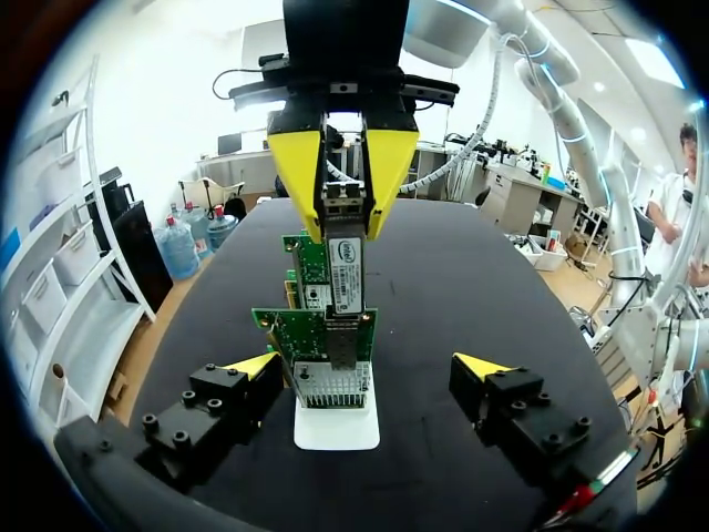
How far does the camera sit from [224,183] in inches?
105.83

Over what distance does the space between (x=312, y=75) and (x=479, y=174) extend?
2.361 m

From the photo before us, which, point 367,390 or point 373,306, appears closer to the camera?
point 367,390

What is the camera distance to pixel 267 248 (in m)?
0.432

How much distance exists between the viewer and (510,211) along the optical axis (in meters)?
1.675

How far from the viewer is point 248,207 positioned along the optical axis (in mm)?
2542

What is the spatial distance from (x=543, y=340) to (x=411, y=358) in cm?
22.0

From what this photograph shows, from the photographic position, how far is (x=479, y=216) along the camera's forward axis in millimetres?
624

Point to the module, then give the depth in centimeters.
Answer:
[345,259], 9.9 centimeters

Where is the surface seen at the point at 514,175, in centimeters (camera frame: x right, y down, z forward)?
(130.2, -83.2, 161.0)

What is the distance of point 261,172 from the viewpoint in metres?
2.751

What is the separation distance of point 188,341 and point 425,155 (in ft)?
9.408

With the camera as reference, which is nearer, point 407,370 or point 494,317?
point 407,370

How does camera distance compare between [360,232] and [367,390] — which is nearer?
[360,232]

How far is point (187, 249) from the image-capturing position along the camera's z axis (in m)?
1.383

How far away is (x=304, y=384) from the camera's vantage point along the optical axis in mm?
145

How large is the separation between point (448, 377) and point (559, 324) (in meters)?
0.255

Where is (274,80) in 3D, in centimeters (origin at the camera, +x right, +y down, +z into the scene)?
(-6.1, -12.8, 10.8)
